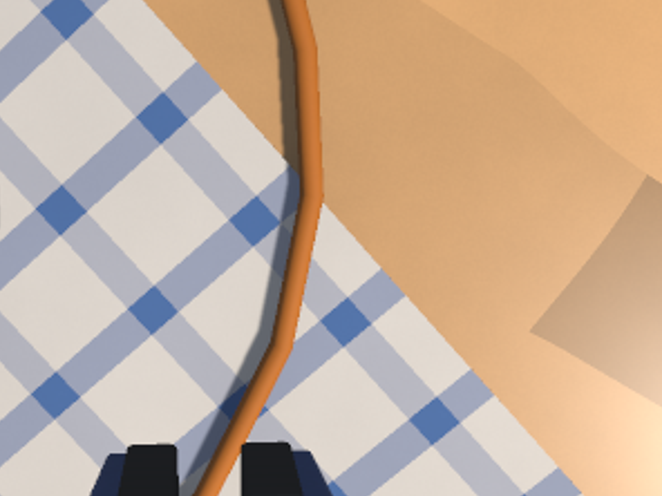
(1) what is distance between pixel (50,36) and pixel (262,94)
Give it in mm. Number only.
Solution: 50
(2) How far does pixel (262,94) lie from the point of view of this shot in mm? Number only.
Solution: 211
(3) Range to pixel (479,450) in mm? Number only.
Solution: 231
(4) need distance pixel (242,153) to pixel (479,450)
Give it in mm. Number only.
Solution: 90
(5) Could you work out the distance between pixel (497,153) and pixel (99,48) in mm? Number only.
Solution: 93
